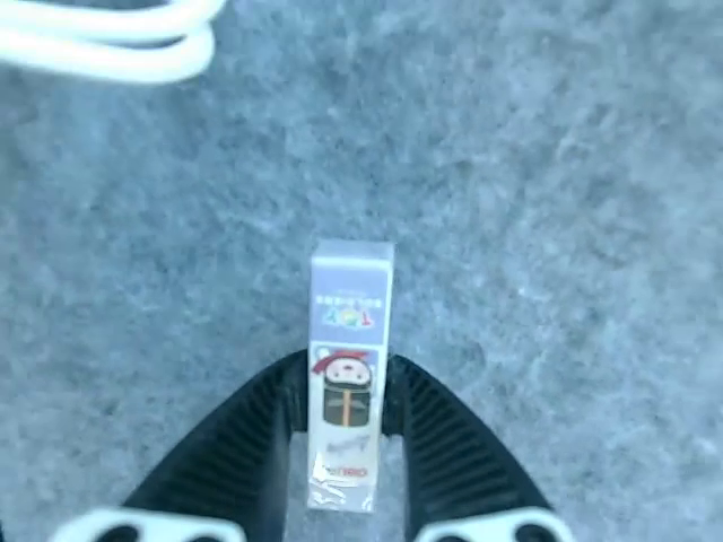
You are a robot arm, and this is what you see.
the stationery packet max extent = 6.6cm.
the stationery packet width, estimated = 1.7cm.
